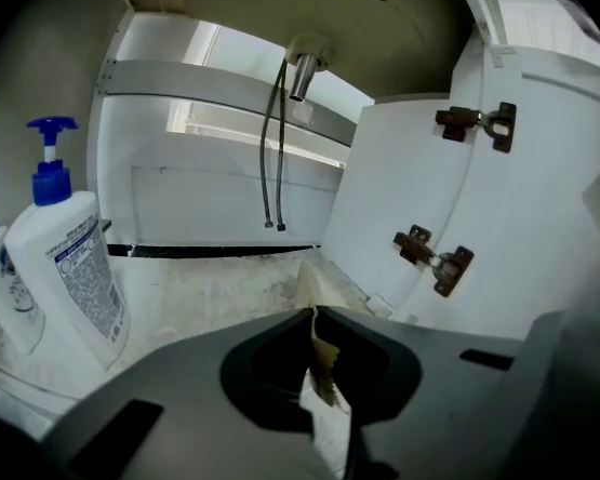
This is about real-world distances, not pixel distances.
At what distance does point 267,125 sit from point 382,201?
0.317 meters

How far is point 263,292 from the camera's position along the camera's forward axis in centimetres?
23.4

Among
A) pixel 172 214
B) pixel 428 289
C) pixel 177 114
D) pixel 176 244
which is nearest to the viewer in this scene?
pixel 428 289

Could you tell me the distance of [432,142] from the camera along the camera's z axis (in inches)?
6.22

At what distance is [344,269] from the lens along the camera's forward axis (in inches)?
12.74

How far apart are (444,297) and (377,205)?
0.170m

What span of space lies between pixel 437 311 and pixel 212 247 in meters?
0.564

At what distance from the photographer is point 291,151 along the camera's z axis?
0.471 meters

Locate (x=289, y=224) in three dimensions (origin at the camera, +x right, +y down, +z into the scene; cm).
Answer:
(-3.9, -5.6, 58.2)

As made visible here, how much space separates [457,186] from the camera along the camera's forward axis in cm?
13.7

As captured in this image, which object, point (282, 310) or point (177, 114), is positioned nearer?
point (282, 310)

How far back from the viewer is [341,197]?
0.334 m

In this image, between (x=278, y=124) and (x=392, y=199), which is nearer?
(x=392, y=199)

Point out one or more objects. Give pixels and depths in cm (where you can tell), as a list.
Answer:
- stained cabinet floor [201, 292]: 20.4 cm
- open door [542, 220]
- open cabinet [208, 204]: 43.1 cm

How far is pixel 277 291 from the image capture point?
9.55 inches

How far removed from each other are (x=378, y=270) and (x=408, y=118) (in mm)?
255

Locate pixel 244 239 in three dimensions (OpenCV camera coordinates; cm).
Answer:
(-18.3, -0.1, 53.2)

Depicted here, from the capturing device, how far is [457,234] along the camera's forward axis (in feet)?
0.452
